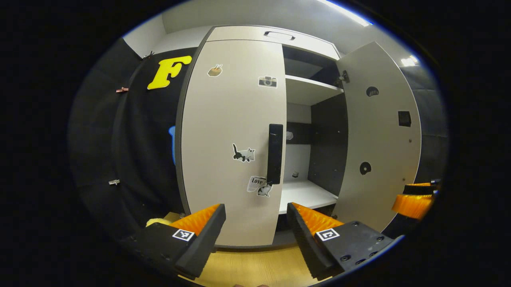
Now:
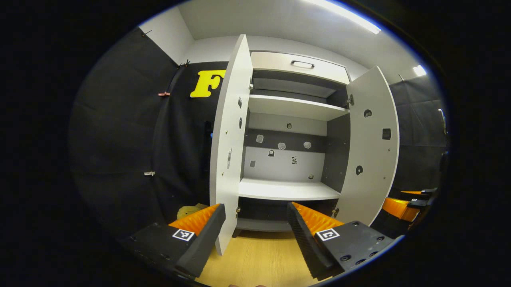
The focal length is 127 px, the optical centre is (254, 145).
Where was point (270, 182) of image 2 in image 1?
hidden
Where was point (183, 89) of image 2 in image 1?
[142, 81]
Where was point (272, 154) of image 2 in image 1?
hidden
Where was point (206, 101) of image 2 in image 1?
[165, 92]
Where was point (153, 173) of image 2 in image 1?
[117, 181]
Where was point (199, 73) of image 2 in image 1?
[160, 62]
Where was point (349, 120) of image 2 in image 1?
[344, 101]
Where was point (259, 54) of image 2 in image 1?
[224, 28]
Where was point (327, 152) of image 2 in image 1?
[314, 143]
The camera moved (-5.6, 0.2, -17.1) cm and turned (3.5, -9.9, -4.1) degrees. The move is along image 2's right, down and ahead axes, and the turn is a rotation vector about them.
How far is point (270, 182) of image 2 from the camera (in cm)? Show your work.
Same point in image 1: hidden, so can't triangulate
Depth ~ 70.8 cm
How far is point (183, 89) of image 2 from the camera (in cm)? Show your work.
Same point in image 1: (142, 81)
Lens distortion: too large to triangulate
Depth ~ 83.4 cm
